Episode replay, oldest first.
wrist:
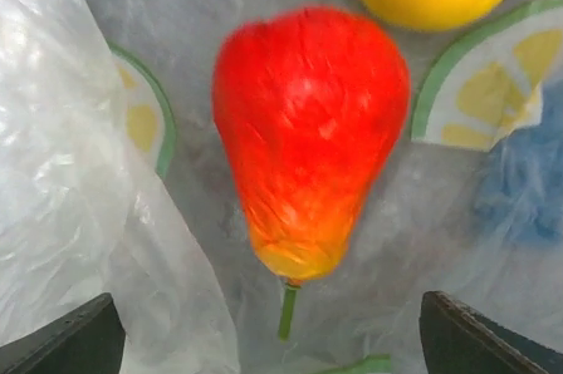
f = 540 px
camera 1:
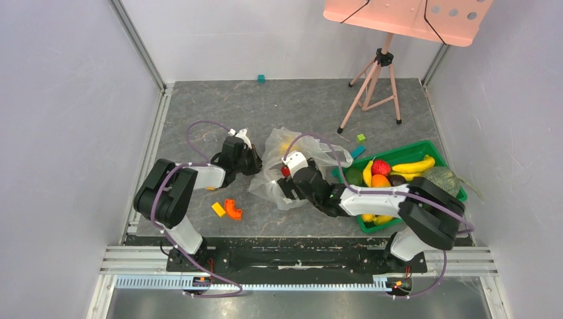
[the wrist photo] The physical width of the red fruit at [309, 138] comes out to 0.056 m.
